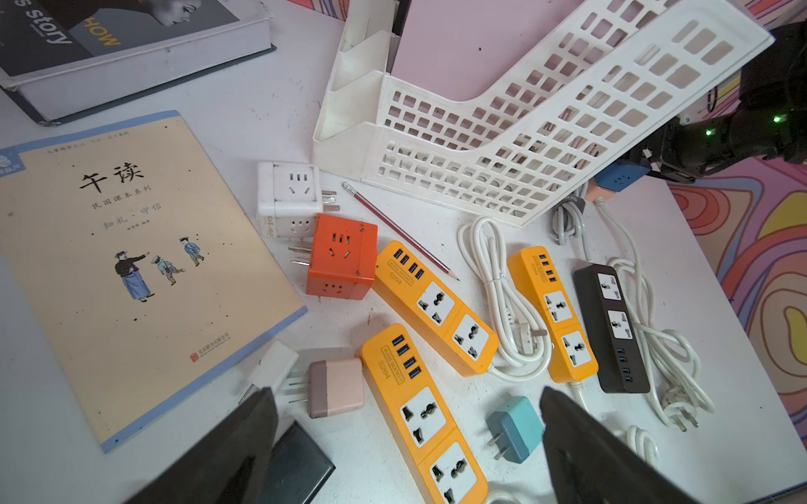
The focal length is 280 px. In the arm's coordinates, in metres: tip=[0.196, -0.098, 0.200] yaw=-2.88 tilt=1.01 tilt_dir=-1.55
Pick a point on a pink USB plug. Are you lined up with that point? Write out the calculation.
Pink USB plug: at (334, 376)
Going straight down, the gripper lands at: (334, 409)
Gap right in the image ≈ -0.002 m
Gap up in the image ≈ 0.023 m
Image right, in the arm's axes = (cos(yaw), sin(yaw)) = (cos(-2.88), sin(-2.88)) = (-0.966, -0.259)
Image up, in the arm's axes = (-sin(yaw), cos(yaw)) = (0.259, -0.966)
Move = gap right × image right + gap up × image up = -0.002 × (-0.966, -0.259) + 0.023 × (0.259, -0.966) = (0.008, -0.022) m
Goal = tip + move = (0.196, -0.098) + (0.008, -0.022) = (0.204, -0.120) m
Distance to move = √(0.008² + (-0.022)²) = 0.023 m
Lined up (within 0.02 m)? 0.023 ≥ 0.02, so no
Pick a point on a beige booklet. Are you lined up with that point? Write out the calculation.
Beige booklet: at (152, 280)
Going straight down, the gripper lands at: (334, 409)
Gap right in the image ≈ -0.164 m
Gap up in the image ≈ 0.094 m
Image right, in the arm's axes = (cos(yaw), sin(yaw)) = (cos(-2.88), sin(-2.88)) = (-0.966, -0.259)
Image up, in the arm's axes = (-sin(yaw), cos(yaw)) = (0.259, -0.966)
Move = gap right × image right + gap up × image up = -0.164 × (-0.966, -0.259) + 0.094 × (0.259, -0.966) = (0.183, -0.048) m
Goal = tip + move = (0.196, -0.098) + (0.183, -0.048) = (0.379, -0.146) m
Distance to move = √(0.183² + (-0.048)²) = 0.189 m
Lined up (within 0.02 m)? 0.189 ≥ 0.02, so no
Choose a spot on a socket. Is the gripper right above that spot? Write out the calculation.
Socket: at (407, 286)
Going straight down, the gripper lands at: (334, 409)
Gap right in the image ≈ 0.064 m
Gap up in the image ≈ 0.108 m
Image right, in the arm's axes = (cos(yaw), sin(yaw)) = (cos(-2.88), sin(-2.88)) = (-0.966, -0.259)
Image up, in the arm's axes = (-sin(yaw), cos(yaw)) = (0.259, -0.966)
Move = gap right × image right + gap up × image up = 0.064 × (-0.966, -0.259) + 0.108 × (0.259, -0.966) = (-0.034, -0.121) m
Goal = tip + move = (0.196, -0.098) + (-0.034, -0.121) = (0.162, -0.219) m
Distance to move = √((-0.034)² + (-0.121)²) = 0.126 m
Lined up (within 0.02 m)? 0.126 ≥ 0.02, so no
